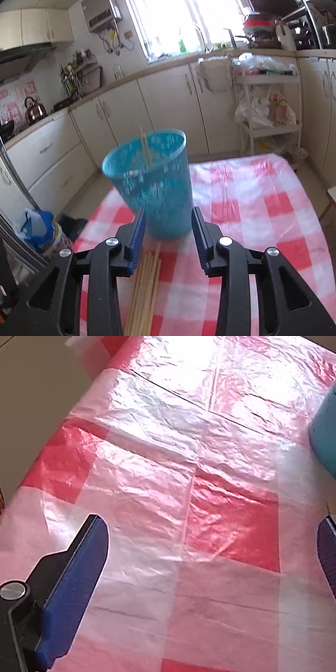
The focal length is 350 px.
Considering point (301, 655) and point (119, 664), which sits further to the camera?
point (301, 655)

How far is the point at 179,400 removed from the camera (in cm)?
23.8

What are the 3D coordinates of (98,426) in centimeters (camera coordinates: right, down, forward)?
(-4.1, -4.4, 20.1)

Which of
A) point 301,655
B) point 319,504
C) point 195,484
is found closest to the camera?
point 301,655

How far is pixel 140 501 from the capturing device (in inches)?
7.16

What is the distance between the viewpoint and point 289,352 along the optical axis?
1.121ft

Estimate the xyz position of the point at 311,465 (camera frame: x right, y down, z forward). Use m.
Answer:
(0.105, -0.026, 0.244)

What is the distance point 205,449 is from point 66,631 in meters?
0.158

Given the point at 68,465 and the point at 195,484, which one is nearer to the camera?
the point at 68,465

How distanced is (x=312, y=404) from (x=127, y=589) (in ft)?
0.796

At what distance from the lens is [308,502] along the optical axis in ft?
0.727

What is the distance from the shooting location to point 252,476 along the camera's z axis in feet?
0.721

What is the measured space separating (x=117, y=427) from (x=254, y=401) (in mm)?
122

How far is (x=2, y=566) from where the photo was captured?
0.139m

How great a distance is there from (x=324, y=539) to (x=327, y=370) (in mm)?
314

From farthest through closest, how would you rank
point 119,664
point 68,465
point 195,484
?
point 195,484
point 68,465
point 119,664

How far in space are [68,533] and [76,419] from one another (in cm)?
7.4

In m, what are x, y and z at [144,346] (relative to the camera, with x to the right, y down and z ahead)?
(-0.020, -0.124, 0.261)

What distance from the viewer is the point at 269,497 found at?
0.213 m

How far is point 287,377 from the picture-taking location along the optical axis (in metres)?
0.307

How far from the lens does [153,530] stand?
6.89 inches

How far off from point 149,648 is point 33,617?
0.075 meters

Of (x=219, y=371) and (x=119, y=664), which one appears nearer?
(x=119, y=664)
